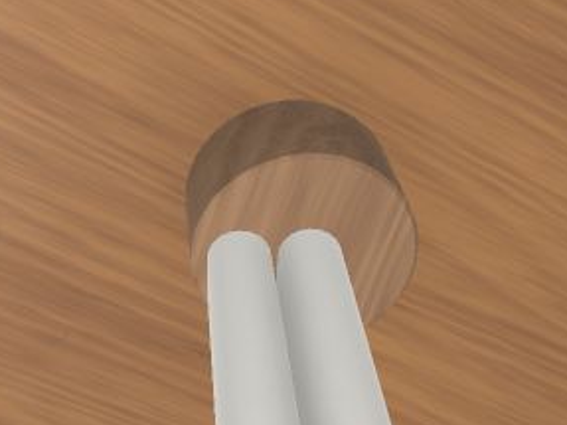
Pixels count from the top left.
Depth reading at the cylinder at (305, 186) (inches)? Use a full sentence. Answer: In this image, the depth of the cylinder at (305, 186) is roughly 6.4 in.
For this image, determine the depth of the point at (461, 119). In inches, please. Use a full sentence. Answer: The depth of the point at (461, 119) is 7.2 in.
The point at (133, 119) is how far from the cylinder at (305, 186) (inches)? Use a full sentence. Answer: The direct distance between the cylinder at (305, 186) and the point at (133, 119) works out to 1.3 in.
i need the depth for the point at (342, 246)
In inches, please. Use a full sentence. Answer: The point at (342, 246) appears at a camera distance of 6.6 in.
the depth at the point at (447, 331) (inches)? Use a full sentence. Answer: The camera sees the point at (447, 331) at a depth of 8.2 in.
